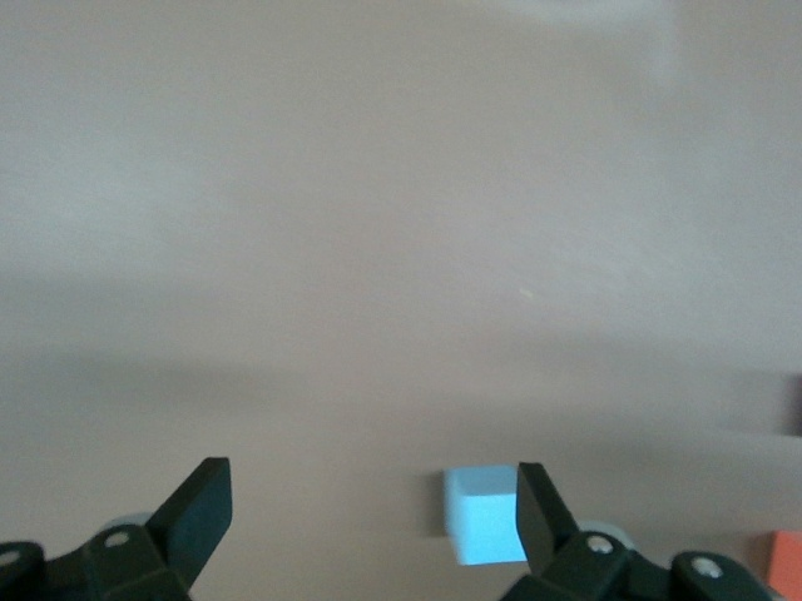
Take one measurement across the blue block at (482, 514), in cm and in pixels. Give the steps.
Real size ≈ 7.7 cm
Endpoints: (478, 467), (487, 563)
Size in the image = √((487 − 478)² + (563 − 467)²) = 96 px
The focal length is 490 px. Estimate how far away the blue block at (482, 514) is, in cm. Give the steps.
Depth = focal length × real size ÷ size in the image = 490 × 7.7 ÷ 96 = 39.3 cm
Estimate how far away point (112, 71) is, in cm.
39.2
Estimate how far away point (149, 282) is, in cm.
40.4
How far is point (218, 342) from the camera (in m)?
0.41
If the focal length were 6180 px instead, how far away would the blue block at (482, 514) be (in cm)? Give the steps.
Depth = focal length × real size ÷ size in the image = 6180 × 7.7 ÷ 96 = 495.7 cm
